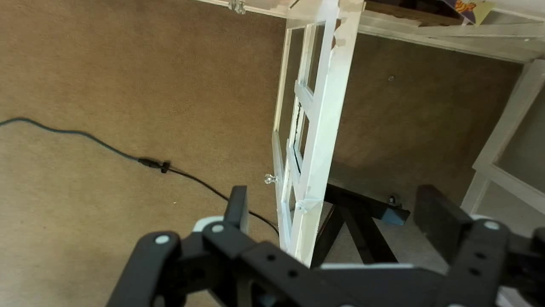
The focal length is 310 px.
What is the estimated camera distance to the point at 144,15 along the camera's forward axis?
120.7 cm

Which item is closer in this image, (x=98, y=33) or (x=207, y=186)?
(x=98, y=33)

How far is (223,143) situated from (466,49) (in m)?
1.067

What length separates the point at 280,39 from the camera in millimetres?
1248

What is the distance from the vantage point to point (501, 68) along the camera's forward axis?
1.283 metres

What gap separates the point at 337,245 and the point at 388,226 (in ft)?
0.863

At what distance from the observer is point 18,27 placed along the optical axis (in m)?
1.215

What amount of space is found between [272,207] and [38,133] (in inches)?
42.74

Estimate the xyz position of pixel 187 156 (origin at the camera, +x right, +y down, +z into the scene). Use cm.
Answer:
(-39.4, 0.2, 141.6)

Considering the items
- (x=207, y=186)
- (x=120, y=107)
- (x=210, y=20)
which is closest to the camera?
(x=210, y=20)

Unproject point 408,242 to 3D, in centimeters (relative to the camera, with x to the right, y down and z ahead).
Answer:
(66.1, 42.9, 155.0)

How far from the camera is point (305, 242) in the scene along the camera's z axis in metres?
0.437

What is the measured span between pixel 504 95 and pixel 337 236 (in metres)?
0.944

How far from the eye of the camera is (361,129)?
135.4cm

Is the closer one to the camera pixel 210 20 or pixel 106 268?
pixel 210 20

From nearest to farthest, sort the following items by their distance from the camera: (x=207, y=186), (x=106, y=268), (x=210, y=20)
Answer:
(x=210, y=20) < (x=207, y=186) < (x=106, y=268)

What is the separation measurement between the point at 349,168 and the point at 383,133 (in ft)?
0.700

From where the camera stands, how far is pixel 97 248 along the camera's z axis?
5.165ft

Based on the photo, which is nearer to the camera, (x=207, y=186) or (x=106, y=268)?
(x=207, y=186)

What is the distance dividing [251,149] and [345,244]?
0.653 metres

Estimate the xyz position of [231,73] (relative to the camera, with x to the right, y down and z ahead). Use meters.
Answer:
(-0.179, -0.338, 1.294)

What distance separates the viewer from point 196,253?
11.2 cm

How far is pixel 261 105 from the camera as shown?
1.344 m
